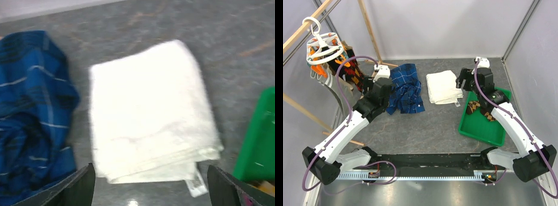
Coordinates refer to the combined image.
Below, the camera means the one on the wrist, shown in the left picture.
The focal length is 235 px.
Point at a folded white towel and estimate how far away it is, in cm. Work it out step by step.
Position in the image: (149, 108)
Edge pixels: (128, 56), (165, 181)
Size in pixels = √((165 - 128)² + (181 - 56)²) = 130 px
Real size ≈ 23.1 cm
Depth = focal length · real size / size in pixels = 235 · 23.1 / 130 = 41.8 cm
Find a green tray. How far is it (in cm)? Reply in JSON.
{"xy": [269, 138], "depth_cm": 37.2}
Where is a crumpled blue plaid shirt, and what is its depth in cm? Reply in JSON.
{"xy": [11, 108], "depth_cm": 38.9}
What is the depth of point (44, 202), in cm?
8.8
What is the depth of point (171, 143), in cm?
36.9
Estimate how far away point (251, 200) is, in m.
0.089
